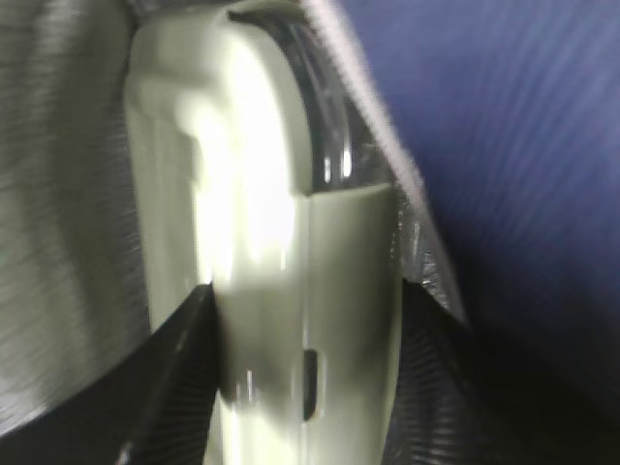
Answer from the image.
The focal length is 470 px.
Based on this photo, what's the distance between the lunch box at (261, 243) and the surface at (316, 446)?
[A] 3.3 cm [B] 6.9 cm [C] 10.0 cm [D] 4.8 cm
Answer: [D]
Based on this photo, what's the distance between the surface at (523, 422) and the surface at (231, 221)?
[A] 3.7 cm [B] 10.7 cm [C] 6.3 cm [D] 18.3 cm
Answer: [C]
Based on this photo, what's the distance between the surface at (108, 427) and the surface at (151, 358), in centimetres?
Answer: 2.0 cm
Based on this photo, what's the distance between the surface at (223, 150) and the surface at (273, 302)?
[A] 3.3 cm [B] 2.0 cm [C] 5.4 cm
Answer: [A]
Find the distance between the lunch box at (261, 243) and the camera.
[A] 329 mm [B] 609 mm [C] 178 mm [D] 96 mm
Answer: [D]
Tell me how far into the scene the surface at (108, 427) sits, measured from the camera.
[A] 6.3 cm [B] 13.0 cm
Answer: [A]
